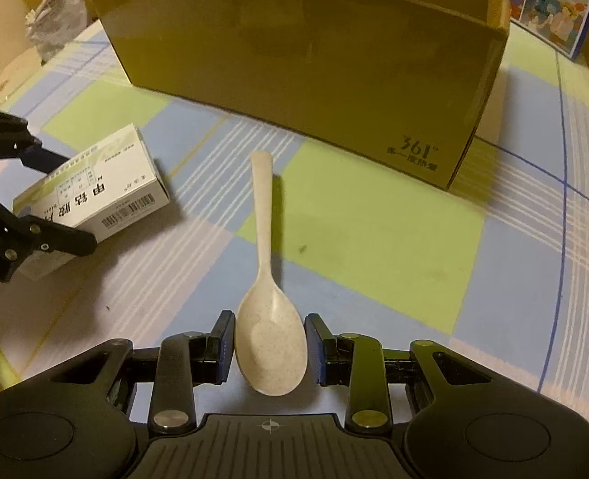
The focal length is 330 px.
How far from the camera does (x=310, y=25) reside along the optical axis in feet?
0.555

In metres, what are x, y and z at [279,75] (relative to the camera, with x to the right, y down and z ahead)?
(-0.009, -0.115, 0.218)

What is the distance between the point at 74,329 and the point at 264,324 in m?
0.145

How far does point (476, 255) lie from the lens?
20.2 centimetres

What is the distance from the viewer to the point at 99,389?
5.8cm

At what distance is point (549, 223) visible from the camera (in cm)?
21.0

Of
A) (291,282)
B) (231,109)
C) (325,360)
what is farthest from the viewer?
(231,109)

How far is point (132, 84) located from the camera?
31.5 centimetres

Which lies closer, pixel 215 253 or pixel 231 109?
pixel 215 253

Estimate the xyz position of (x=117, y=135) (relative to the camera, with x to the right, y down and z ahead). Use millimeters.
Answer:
(-128, -76, 215)

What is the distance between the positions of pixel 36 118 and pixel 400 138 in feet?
1.363

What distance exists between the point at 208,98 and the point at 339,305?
213 mm

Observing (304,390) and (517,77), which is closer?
(304,390)

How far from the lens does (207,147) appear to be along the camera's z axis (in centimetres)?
26.0

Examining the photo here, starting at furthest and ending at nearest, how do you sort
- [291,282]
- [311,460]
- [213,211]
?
[213,211] > [291,282] > [311,460]

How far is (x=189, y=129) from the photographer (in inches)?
10.72

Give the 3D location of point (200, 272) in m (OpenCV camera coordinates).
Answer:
(-0.059, 0.021, 0.207)

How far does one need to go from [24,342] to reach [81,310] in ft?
0.202

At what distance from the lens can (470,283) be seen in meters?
0.193

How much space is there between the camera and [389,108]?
19.5cm

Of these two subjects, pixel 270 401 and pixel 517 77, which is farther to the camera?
pixel 517 77

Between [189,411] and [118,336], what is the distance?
16.0 centimetres

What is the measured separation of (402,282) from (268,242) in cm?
8.4
